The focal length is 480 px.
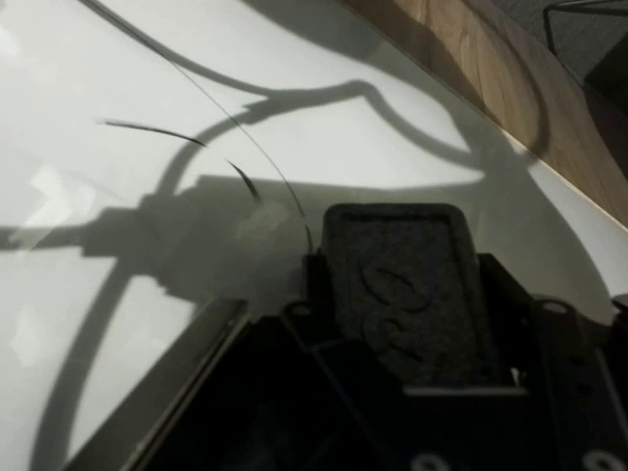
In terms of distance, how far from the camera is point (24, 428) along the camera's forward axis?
0.105 meters

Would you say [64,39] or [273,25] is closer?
[64,39]

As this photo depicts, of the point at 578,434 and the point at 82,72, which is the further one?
the point at 82,72

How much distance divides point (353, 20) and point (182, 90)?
26.7 cm

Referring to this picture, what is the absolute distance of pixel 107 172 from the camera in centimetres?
15.9

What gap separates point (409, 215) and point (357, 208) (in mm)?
18

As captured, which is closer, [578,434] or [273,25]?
[578,434]

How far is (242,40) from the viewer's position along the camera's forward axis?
0.904 ft

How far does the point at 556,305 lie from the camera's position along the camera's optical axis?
0.416 feet

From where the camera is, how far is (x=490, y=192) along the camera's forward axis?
1.169 feet

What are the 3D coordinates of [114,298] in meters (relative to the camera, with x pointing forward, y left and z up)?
(0.133, 0.055, -0.018)

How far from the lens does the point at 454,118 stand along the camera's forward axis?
41.5cm

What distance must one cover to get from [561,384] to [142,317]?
0.344ft

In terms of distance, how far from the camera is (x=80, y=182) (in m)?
0.150

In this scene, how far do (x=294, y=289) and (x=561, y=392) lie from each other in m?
0.101

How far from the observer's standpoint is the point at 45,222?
13.5cm

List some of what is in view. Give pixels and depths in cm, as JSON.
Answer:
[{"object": "dark block", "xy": [408, 301], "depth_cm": 14.1}]

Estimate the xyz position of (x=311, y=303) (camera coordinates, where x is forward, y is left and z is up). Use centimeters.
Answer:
(12.5, 0.1, -1.8)
